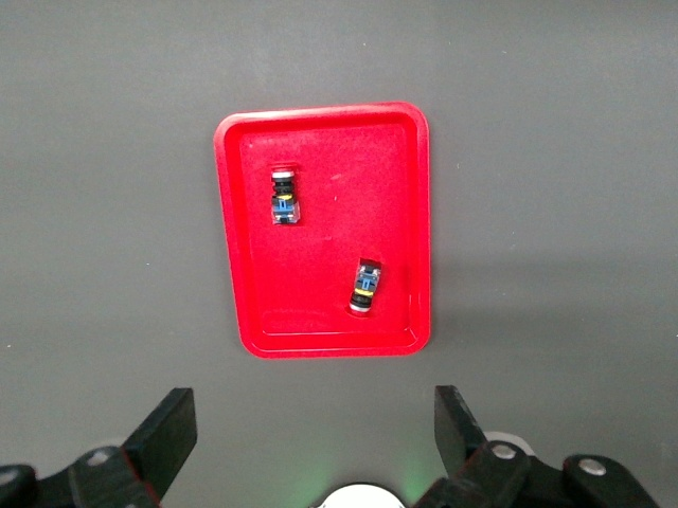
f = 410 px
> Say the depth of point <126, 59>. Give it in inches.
20.4 inches
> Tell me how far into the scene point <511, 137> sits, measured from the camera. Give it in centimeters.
51.5 centimeters
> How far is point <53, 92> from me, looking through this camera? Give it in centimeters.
53.3 centimeters
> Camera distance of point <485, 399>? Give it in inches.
24.1 inches
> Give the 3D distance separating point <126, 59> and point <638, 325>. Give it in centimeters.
77.2 centimeters
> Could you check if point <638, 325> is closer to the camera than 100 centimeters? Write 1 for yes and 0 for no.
1
